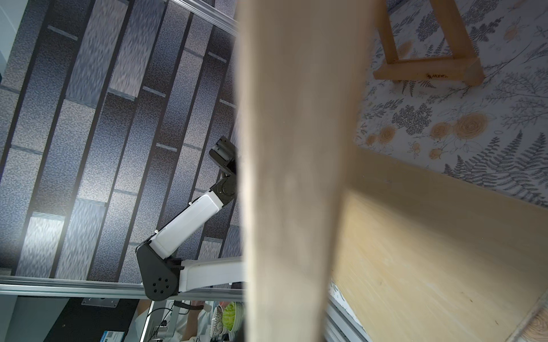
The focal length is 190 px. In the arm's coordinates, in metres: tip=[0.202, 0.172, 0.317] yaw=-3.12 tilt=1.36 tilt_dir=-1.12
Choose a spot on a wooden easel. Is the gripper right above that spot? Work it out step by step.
Wooden easel: at (459, 67)
Where the gripper would land: (526, 307)
Gap right in the image ≈ 0.092 m (measured in the arm's xy plane; from this camera angle, the point appears left of the landing spot)
Gap up in the image ≈ 0.275 m
Image right, in the arm's axes = (cos(yaw), sin(yaw)) = (cos(-3.12), sin(-3.12)) = (-1.000, -0.022)
Image up, in the arm's axes = (-sin(yaw), cos(yaw)) = (0.022, -1.000)
Move = gap right * image right + gap up * image up = 0.092 * (-1.000, -0.022) + 0.275 * (0.022, -1.000) = (-0.086, -0.277) m
Goal = tip + move = (0.202, 0.172) + (-0.086, -0.277) = (0.116, -0.105) m
Distance to move = sqrt((-0.086)^2 + (-0.277)^2) = 0.290 m
Lined up (within 0.02 m)? 0.290 >= 0.02, so no
